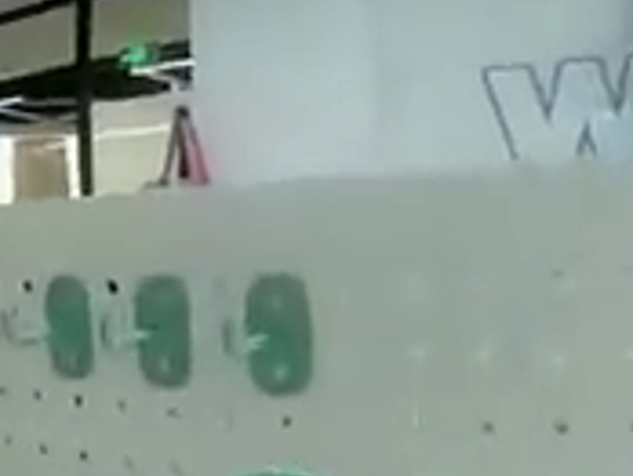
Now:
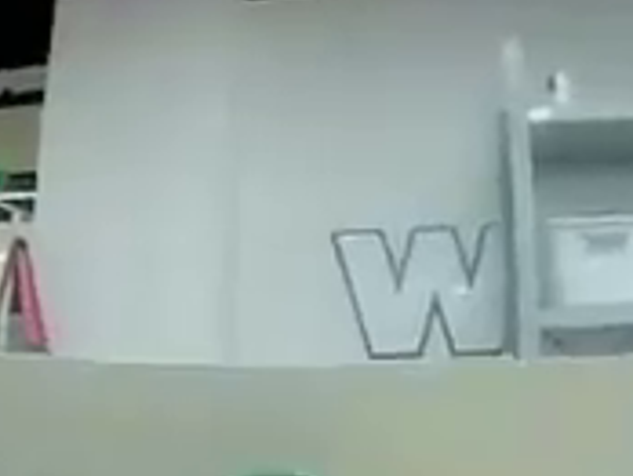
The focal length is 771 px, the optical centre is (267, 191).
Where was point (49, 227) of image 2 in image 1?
[207, 92]
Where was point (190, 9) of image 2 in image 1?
out of view
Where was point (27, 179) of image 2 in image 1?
[181, 49]
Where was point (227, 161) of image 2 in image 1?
[373, 10]
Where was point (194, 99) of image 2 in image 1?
out of view
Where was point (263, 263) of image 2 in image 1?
[418, 105]
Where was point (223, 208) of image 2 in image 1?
[374, 56]
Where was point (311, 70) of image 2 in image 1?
out of view
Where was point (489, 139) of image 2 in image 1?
out of view
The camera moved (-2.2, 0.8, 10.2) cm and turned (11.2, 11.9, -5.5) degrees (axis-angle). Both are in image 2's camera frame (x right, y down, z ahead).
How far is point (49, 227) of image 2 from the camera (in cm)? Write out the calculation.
Match in image 1: (207, 92)
Lens distortion: too large to triangulate
Estimated depth ≈ 277.9 cm
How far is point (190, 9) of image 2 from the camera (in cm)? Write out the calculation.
Match in image 1: out of view, so can't triangulate
Estimated depth ≈ 291.7 cm
